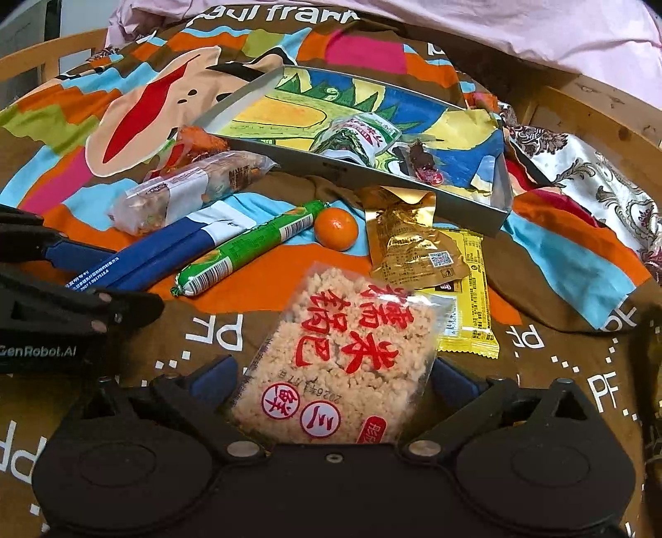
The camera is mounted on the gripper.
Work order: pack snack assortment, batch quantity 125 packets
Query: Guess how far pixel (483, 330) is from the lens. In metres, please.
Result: 0.159 meters
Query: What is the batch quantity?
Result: 125 packets
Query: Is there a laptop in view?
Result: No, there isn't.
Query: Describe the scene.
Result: Several packaged snacks and a small orange fruit lie on a colourful patterned cloth, with a shallow box holding more packets behind them. Black gripper parts reach in from the bottom and left. A pink cloth and wooden rails are visible in the background.
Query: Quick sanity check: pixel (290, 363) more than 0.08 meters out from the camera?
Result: yes
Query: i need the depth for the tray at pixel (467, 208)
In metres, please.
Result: 0.253 meters
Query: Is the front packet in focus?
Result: Yes, it's fairly sharp.
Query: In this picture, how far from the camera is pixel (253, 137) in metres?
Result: 0.339 meters
